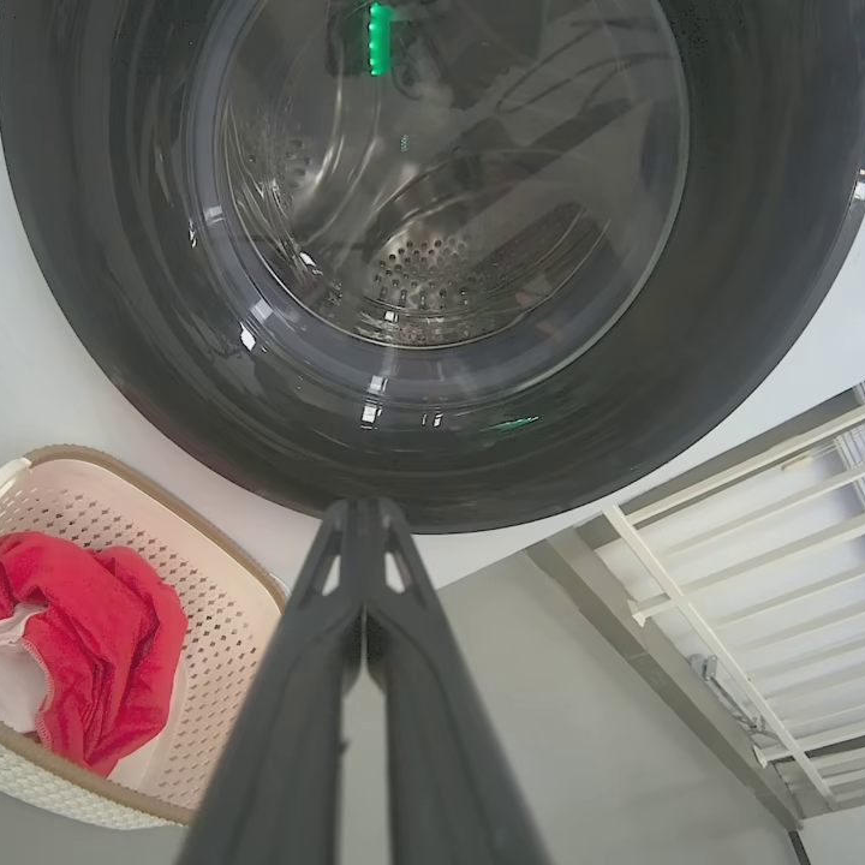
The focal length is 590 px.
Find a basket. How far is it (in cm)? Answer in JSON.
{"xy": [65, 494], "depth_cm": 50.9}
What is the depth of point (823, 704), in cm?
219.9
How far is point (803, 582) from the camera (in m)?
1.842
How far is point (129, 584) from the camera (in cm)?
47.7
